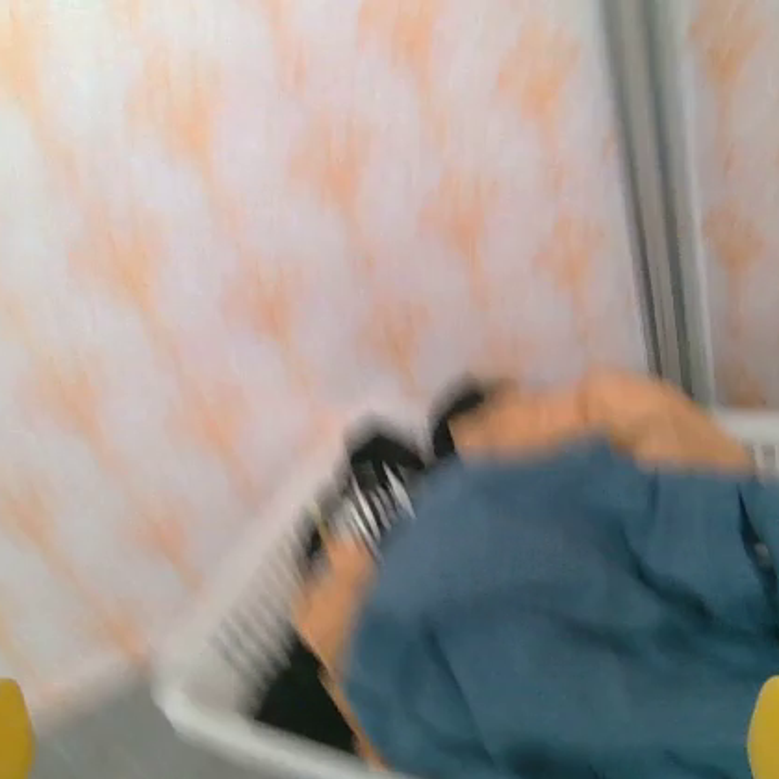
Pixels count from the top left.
At which pixel can you see a slate-blue t-shirt, and how far away, in inches? Don't guess: give "absent" if it isn't shown. 585,631, 12.5 inches
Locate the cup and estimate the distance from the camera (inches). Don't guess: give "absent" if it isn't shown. absent
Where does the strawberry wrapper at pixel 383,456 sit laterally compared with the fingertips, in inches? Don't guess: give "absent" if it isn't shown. absent
